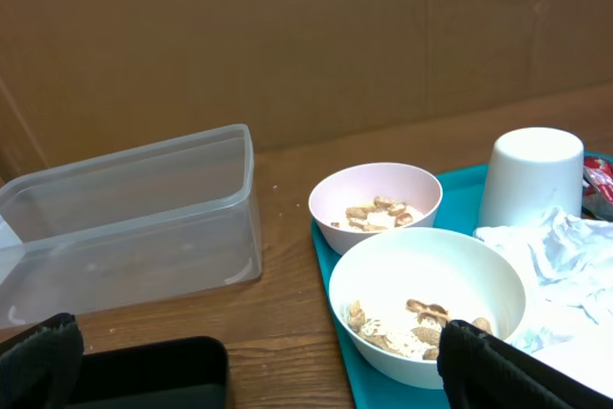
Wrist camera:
how much to nudge the hand left or right for the tub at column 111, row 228
12.4 cm to the left.
how much to nudge the hand left or right for the cup
20.2 cm to the right.
How much further along its pointing direction must the tool tip go to reach the level of the cup?
19.0 cm.
